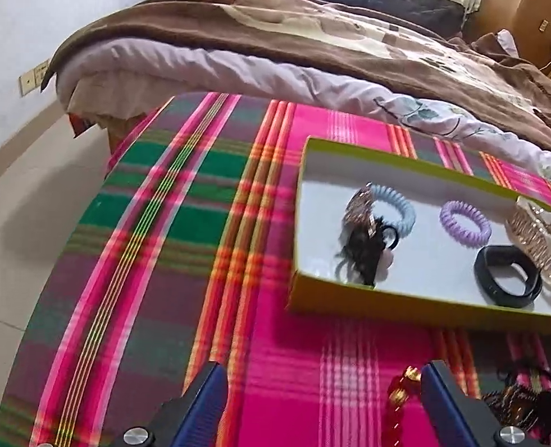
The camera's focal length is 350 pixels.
What's the range from the camera to the point at [461, 7]? Measure in cm. A rough figure will do.
=> The depth of the point at [461, 7] is 193 cm.
Depth-wise, which is further back, the point at [39, 166] or the point at [466, 359]?
=> In terms of distance to the camera, between the point at [39, 166] and the point at [466, 359] the larger belongs to the point at [39, 166].
Would you say the point at [236, 60] is behind the point at [496, 344], depth-wise, from the camera's view? Write 1 for yes and 0 for no.
=> 1
Tell me how far into the scene the point at [362, 393] sits, measured from the camera. Measure in cm. A rough figure will do.
=> The point at [362, 393] lies at roughly 16 cm from the camera.
The point at [430, 36] is how far from the camera? Measure in cm. A rough figure will do.
=> The z-distance from the camera to the point at [430, 36] is 166 cm.
Estimate the true distance between the point at [362, 393] and the point at [496, 344]. Measure in cm. A rough figure will do.
=> Going straight from the point at [362, 393] to the point at [496, 344] covers 11 cm.
Determine the distance from the point at [39, 166] to the point at [236, 60]. Measure in cm. A rough figure will do.
=> Going straight from the point at [39, 166] to the point at [236, 60] covers 93 cm.
